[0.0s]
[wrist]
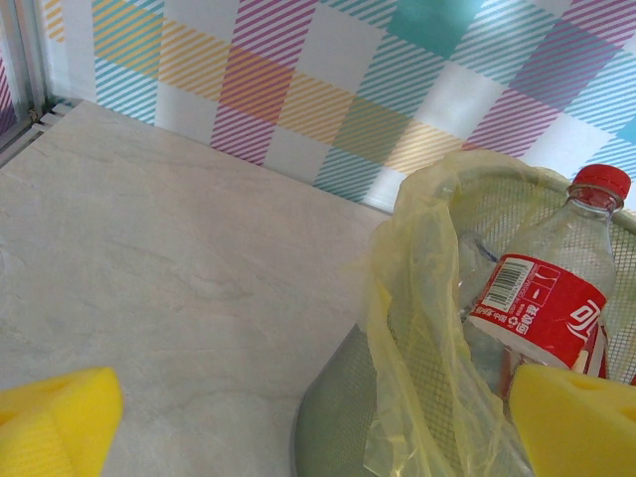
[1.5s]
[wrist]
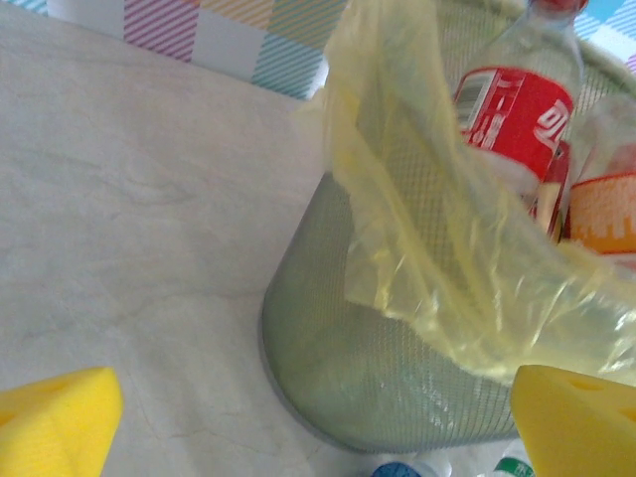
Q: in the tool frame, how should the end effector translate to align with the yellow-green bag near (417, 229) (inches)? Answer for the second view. Right by 1.4 inches and up by 0.6 inches.
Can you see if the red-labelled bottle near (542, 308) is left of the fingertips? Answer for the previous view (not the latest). No.
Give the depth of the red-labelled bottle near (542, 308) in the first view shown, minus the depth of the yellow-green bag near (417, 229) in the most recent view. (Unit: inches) 3.3 inches.
